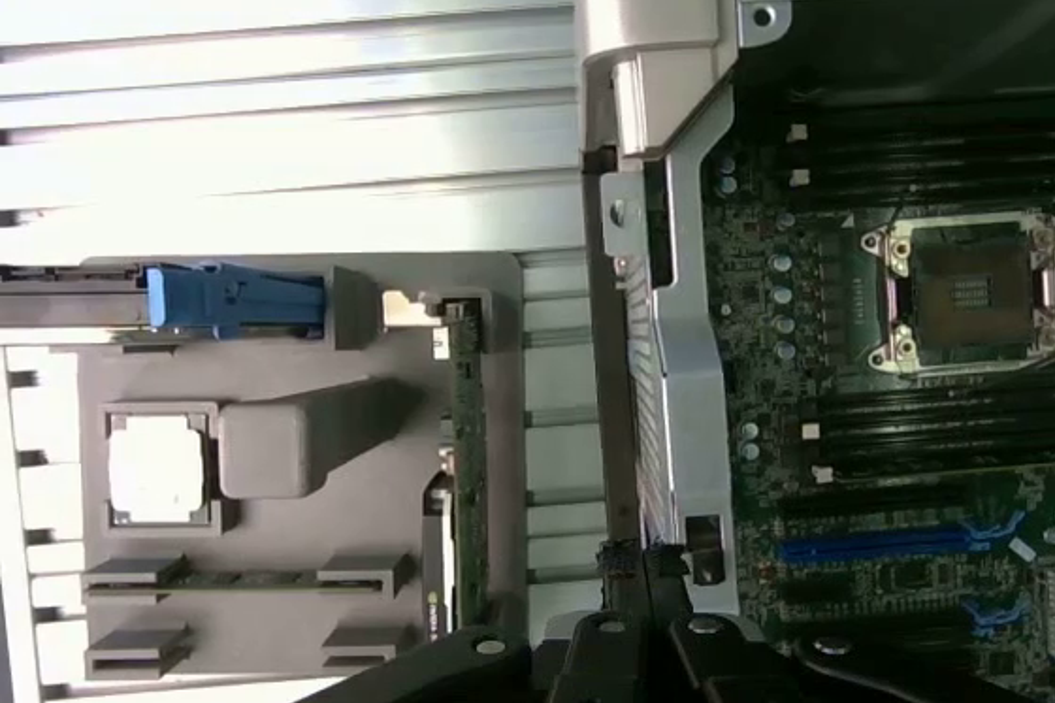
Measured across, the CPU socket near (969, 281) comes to 8 centimetres.
